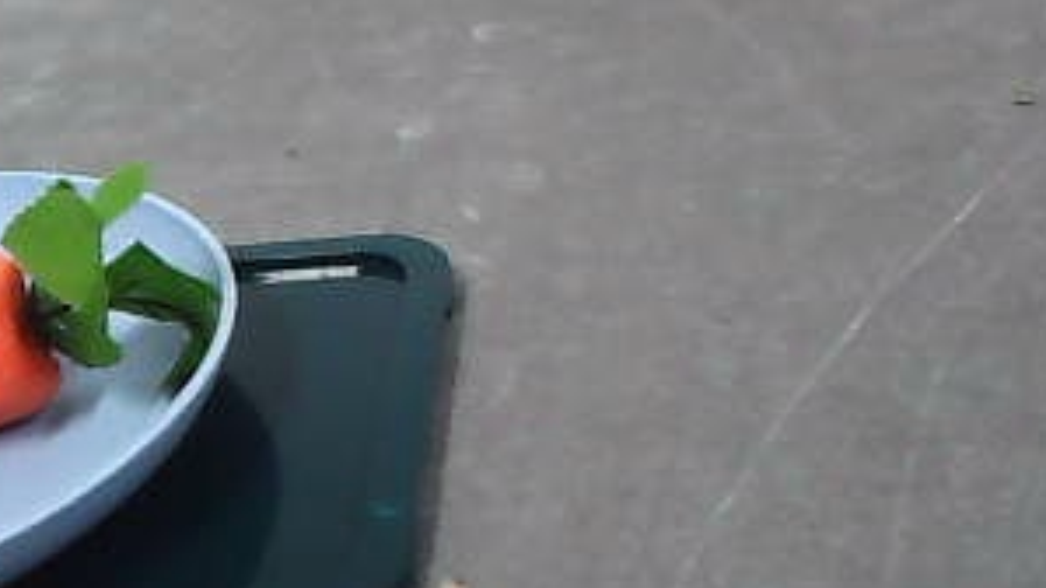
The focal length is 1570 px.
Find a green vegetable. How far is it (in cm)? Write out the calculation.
Position in the image: (57, 236)
Edge pixels: (38, 330), (163, 259)
Span in pixels = sqrt((163 - 38)**2 + (330 - 259)**2) = 144 px
Actual span ~ 3.2 cm
Distance from the camera = focal length * actual span / span in pixels = 1570 * 3.2 / 144 = 34.9 cm
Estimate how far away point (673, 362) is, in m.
0.38
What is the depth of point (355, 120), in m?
0.51
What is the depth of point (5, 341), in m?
0.35
